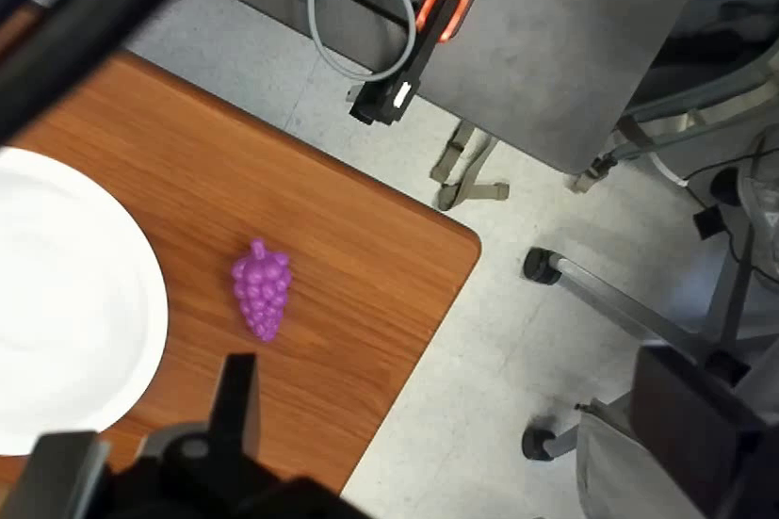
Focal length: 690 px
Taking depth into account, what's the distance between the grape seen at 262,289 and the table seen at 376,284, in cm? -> 9.6 centimeters
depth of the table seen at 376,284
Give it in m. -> 0.542 meters
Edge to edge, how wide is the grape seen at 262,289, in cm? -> 4.1 centimeters
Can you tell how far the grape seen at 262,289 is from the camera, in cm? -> 49.9 centimeters
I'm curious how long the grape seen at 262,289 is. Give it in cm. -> 6.5 centimeters
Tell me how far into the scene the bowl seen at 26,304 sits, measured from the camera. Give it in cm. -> 50.9 centimeters
